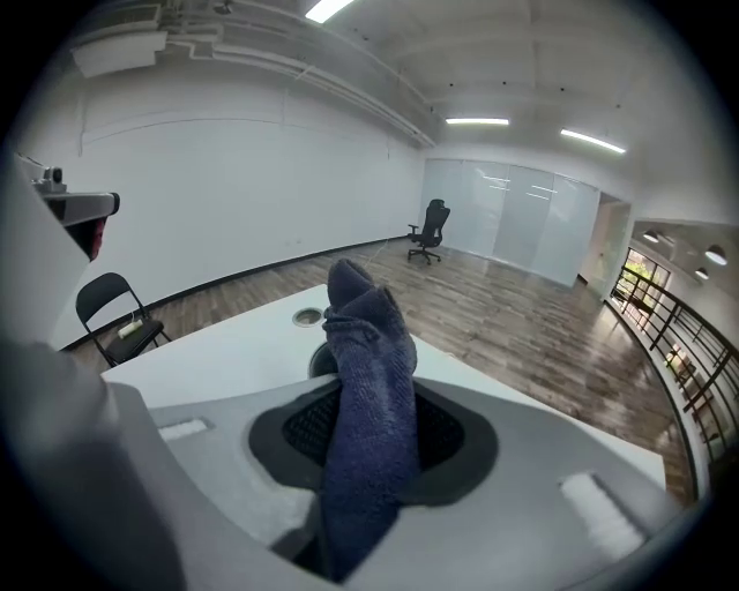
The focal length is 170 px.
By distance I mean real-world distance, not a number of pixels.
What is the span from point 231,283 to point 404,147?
4.20 meters

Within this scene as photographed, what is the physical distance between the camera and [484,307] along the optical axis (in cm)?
175.4

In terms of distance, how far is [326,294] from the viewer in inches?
16.59

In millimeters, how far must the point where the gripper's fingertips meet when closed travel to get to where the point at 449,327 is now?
1543

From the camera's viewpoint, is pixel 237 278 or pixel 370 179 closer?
pixel 237 278

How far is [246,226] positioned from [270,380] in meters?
2.45

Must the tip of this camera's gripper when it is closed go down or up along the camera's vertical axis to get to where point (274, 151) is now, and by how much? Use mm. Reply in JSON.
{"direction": "up", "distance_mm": 1829}

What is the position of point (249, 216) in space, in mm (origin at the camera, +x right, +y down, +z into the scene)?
(-1569, -971, 1878)

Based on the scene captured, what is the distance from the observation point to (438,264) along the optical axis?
289.5 centimetres

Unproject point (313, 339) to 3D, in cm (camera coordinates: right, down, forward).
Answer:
(-10.1, 8.2, 28.6)

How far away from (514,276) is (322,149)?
385.2cm

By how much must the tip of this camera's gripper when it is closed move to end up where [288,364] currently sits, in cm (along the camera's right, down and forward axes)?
(-12.0, 5.5, 13.1)

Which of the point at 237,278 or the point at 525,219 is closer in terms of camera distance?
the point at 237,278

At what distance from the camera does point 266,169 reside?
5.708 feet

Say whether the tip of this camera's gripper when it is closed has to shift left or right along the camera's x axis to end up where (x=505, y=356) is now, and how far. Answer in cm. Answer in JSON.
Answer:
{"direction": "right", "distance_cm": 103.9}

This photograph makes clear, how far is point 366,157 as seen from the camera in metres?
2.73

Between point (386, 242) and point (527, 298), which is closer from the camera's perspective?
point (527, 298)

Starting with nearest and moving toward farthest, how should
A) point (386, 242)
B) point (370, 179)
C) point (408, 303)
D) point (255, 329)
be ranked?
point (255, 329) < point (408, 303) < point (370, 179) < point (386, 242)

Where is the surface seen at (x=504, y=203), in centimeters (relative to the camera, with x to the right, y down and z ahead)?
(277.2, -187.3, 297.1)

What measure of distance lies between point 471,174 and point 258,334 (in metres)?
4.62

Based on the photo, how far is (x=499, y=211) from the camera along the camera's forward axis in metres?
3.10

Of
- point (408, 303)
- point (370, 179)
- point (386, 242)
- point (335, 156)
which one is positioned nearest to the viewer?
point (408, 303)

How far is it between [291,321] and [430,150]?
16.330 ft

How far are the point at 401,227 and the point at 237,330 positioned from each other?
4.36 metres

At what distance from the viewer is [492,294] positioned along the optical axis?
201.0cm

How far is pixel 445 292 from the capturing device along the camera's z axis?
79.58 inches

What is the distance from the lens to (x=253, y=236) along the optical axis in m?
2.02
